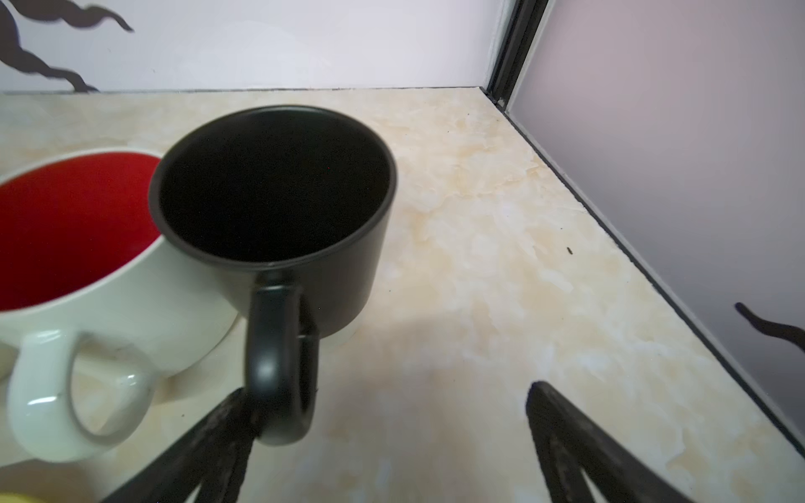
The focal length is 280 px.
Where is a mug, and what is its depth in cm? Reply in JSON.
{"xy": [110, 304], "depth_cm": 10.1}
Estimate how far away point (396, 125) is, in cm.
33.1
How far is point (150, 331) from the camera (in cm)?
11.8
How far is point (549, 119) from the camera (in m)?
0.382
